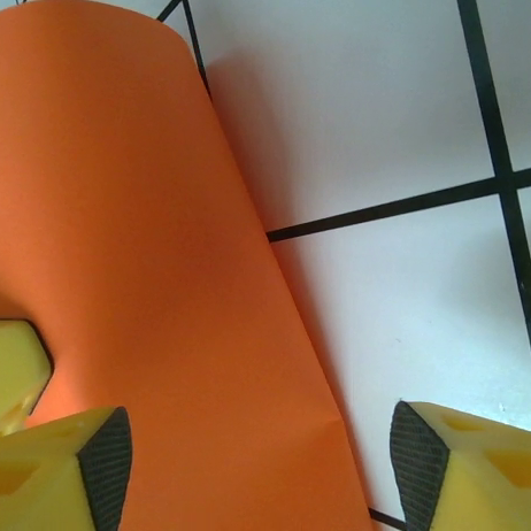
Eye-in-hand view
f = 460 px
**The orange paper sheet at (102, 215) left of the gripper?
[a] No
[b] Yes**
b

